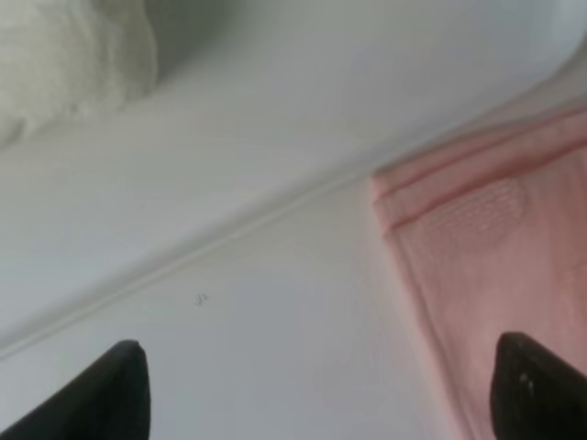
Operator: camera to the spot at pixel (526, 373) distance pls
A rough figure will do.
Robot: 95mm
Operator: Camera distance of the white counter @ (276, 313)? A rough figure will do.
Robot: 204mm
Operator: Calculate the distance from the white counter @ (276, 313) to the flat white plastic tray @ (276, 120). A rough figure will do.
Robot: 69mm
